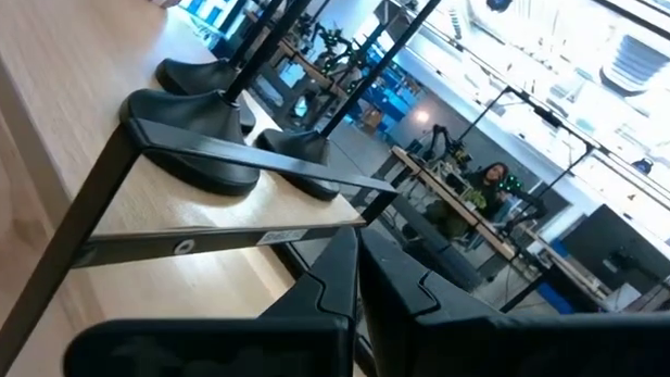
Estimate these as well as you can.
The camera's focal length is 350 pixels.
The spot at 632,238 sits seven feet from the camera.
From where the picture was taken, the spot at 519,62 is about ten feet away.
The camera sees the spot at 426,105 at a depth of eleven feet.
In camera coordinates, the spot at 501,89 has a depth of ten feet.
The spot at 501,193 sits eight feet from the camera.
